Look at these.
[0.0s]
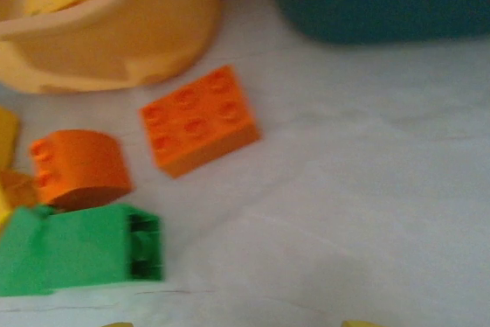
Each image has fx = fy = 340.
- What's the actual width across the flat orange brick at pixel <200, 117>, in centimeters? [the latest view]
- approx. 4.5 centimetres
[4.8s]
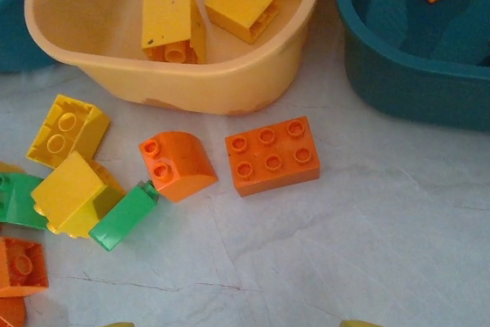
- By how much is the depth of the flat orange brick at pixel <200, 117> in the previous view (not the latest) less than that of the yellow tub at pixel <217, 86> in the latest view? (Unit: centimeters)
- 2.7 centimetres
